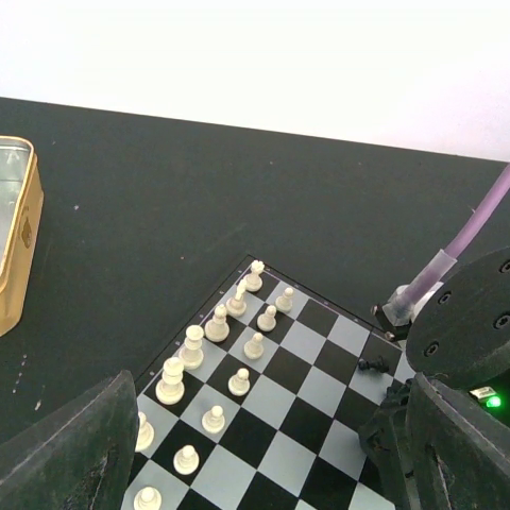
how much to move the arm left or right and up or down so it lines up with the board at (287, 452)
Measure in mm. Positive means left and up. [-9, -175]
By how much should the gripper move forward to bring its tips level with the board? Measure in mm. 129
